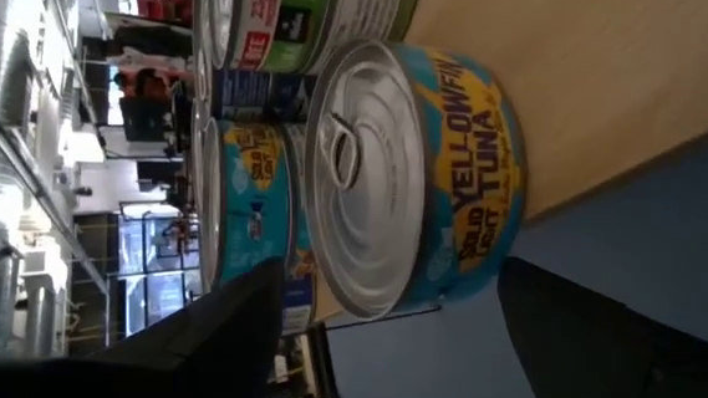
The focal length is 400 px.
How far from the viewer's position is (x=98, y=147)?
404.9 centimetres

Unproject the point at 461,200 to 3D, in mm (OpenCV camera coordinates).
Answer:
(27, 0, 103)

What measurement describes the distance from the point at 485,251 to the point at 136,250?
4857mm

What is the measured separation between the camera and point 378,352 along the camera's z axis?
1.633 ft

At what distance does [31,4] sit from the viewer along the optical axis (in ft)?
11.79

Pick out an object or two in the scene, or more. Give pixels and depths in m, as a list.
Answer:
- yellowfin tuna can [408, 178]: 0.106 m

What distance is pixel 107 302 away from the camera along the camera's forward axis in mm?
4207

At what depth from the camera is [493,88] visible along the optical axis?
11.5cm

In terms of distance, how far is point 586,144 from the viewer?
0.314 ft

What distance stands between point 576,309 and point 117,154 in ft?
15.59

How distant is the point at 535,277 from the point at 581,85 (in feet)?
0.15

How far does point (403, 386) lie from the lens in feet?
1.47

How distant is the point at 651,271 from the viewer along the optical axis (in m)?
0.22

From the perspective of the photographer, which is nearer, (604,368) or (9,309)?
(604,368)

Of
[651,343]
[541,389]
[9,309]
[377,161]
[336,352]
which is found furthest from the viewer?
[9,309]

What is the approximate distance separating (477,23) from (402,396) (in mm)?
428

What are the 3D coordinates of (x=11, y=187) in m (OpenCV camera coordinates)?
(-3.016, -0.105, 3.532)

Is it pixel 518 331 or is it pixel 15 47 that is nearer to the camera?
pixel 518 331
